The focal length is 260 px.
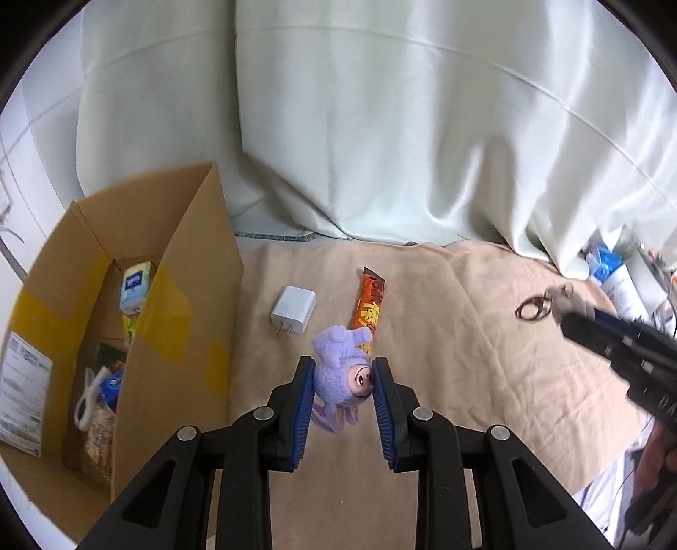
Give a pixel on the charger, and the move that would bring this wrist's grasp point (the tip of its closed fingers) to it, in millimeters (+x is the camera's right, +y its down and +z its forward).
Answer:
(294, 315), offset (-47, -13, 129)

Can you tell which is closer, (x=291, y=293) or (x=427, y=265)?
(x=291, y=293)

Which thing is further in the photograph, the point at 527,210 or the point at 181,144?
the point at 527,210

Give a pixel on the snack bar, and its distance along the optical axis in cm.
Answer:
(369,311), 27.7 cm

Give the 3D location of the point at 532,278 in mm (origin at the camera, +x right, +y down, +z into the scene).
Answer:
(310, -26, 341)

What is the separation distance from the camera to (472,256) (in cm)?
35.3

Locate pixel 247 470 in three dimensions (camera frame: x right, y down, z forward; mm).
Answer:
(-24, 44, 51)

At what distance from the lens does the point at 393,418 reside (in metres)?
0.071

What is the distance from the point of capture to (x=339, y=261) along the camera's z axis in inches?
13.23

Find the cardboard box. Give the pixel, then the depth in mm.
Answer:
[178, 296], 143 mm

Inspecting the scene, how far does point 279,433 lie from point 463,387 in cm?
24.0

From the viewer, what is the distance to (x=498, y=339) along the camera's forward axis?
281 millimetres

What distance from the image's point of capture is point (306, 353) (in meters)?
0.260

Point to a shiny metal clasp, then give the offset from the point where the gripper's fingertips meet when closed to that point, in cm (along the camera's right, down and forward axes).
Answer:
[534,310], offset (28.5, -1.1, 17.9)

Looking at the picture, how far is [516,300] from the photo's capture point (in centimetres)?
31.7

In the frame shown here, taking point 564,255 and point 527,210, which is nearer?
point 527,210

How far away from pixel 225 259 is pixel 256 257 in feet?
0.291

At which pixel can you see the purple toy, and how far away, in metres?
[341,372], 0.104 metres

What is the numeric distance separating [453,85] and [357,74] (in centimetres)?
11.4

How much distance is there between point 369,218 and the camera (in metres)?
0.356

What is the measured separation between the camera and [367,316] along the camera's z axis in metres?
0.274

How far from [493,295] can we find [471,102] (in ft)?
0.828
